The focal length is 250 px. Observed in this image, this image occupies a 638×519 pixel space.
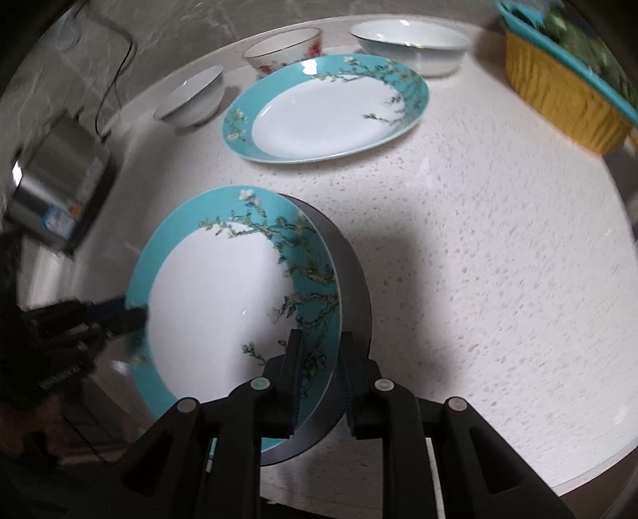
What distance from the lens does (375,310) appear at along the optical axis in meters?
0.143

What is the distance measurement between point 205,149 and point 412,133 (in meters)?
0.239

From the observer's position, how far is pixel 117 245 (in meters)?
0.255

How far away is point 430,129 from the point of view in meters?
0.175

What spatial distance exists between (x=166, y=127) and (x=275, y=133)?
0.292m

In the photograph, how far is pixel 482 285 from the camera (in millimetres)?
126

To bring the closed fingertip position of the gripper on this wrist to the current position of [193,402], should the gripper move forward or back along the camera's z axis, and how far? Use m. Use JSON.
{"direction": "back", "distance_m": 0.067}

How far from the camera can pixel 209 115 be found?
0.275 m

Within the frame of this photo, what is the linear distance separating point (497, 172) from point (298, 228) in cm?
16.5

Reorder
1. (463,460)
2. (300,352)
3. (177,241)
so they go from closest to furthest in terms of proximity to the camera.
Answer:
(463,460) < (300,352) < (177,241)

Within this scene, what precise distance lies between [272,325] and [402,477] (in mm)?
131

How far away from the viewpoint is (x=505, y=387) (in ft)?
0.349

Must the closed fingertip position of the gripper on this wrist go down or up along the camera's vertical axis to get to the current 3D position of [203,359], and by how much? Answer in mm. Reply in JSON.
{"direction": "down", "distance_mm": 32}

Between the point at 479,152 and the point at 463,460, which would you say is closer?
the point at 463,460

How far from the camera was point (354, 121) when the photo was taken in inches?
7.64

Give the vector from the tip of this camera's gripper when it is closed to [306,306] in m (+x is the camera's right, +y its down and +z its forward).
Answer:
(-0.009, -0.018, 0.019)

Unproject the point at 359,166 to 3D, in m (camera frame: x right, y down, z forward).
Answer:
(0.031, -0.086, 0.177)

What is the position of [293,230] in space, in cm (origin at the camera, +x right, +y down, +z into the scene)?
(-1.7, -3.0, 15.9)

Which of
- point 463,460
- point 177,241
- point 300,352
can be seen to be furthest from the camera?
point 177,241

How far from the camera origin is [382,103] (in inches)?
7.77

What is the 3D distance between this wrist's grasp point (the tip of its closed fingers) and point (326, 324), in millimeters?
11

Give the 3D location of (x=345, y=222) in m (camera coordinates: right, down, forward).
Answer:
(0.018, -0.037, 0.166)

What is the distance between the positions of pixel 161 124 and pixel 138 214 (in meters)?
0.240

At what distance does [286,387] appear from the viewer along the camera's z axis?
77mm

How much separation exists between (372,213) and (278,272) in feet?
0.251

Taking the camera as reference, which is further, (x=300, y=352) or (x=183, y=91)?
(x=183, y=91)
